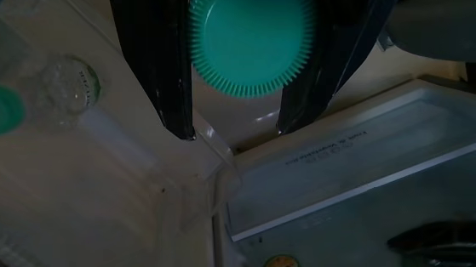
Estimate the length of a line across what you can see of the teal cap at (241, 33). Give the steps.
Actual size ≈ 2.6 cm
Endpoints: (190, 33), (316, 33)
Apparent size = 316 - 190 = 126 px
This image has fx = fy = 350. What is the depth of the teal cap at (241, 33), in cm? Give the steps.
Distance = focal length · actual size / apparent size = 350 · 2.6 / 126 = 7.2 cm
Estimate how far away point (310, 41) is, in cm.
7.3
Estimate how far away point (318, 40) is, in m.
0.072
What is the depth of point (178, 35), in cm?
7.0
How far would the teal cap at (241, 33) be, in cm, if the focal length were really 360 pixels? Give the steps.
Distance = focal length · actual size / apparent size = 360 · 2.6 / 126 = 7.4 cm
